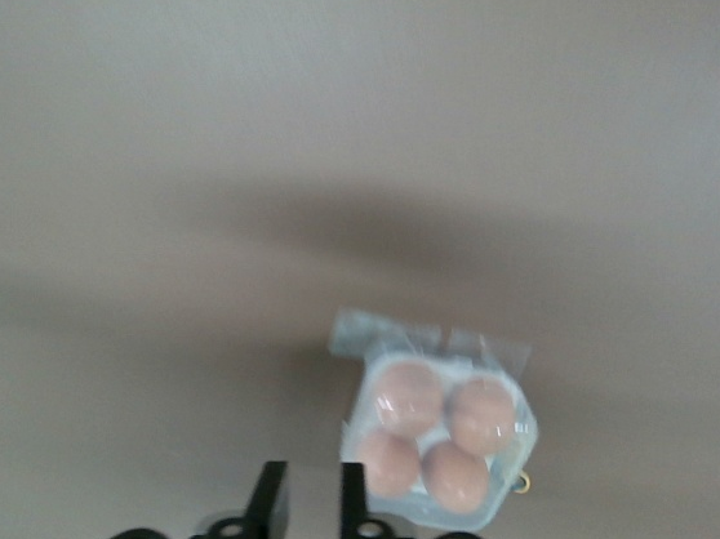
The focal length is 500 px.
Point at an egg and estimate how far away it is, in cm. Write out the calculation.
Pixel: (390, 458)
Edges: (389, 433), (389, 497)
Apparent size = 497 − 433 = 64 px
Physical size ≈ 4.0 cm
Depth = focal length × physical size ÷ apparent size = 500 × 4.0 ÷ 64 = 31.2 cm
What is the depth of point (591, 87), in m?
0.277
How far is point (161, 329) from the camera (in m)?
0.317
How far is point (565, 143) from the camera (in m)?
0.287
